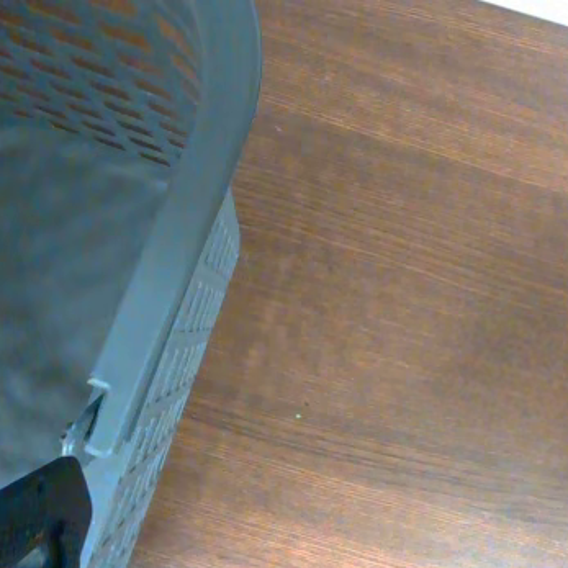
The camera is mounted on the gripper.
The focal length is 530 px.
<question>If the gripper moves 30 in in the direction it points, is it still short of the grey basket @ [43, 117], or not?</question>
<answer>no</answer>
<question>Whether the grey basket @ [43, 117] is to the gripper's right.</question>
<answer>no</answer>
